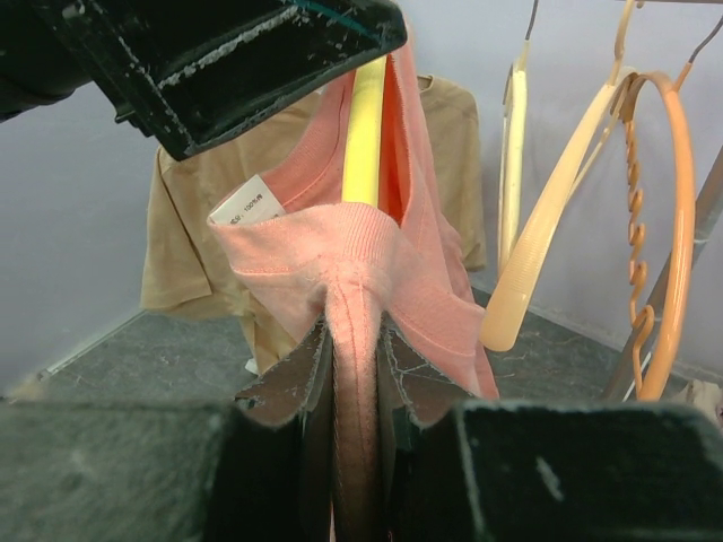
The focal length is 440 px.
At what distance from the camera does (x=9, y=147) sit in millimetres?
647

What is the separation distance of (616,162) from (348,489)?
24.87 inches

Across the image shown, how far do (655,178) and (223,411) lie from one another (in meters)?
0.678

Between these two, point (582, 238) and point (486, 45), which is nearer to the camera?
point (486, 45)

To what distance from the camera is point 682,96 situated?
0.508m

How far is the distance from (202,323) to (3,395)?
34.3 centimetres

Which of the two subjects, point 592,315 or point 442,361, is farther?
point 592,315

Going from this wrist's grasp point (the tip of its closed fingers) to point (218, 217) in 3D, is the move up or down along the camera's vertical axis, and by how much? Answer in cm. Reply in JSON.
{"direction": "up", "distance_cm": 3.7}

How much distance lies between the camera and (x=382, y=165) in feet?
0.572

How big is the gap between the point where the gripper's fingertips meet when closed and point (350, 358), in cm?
4.1

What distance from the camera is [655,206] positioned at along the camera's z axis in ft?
1.921

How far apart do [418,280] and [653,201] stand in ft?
1.898

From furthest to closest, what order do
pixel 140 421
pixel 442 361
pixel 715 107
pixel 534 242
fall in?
pixel 715 107 > pixel 534 242 > pixel 442 361 > pixel 140 421

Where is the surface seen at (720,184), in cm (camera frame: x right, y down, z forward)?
(28.5, -7.0, 34.7)

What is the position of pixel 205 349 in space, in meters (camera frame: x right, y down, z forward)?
(-0.274, 0.135, 0.771)

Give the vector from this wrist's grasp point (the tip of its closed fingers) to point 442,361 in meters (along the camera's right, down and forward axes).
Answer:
(0.031, 0.016, 0.011)

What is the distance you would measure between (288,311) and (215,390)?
62.3 cm

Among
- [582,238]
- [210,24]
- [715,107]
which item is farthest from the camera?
[582,238]

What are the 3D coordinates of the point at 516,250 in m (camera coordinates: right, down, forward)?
(0.105, -0.015, 0.297)

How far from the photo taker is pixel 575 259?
0.701 metres

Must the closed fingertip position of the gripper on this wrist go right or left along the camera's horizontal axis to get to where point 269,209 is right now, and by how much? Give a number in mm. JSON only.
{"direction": "left", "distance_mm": 34}

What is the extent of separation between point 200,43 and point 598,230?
2.160 feet

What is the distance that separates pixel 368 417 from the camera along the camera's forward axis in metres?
0.101

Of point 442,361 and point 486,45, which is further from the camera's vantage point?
point 486,45

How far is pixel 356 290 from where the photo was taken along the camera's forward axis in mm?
118

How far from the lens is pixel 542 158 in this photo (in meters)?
0.651

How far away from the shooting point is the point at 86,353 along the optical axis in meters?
0.775
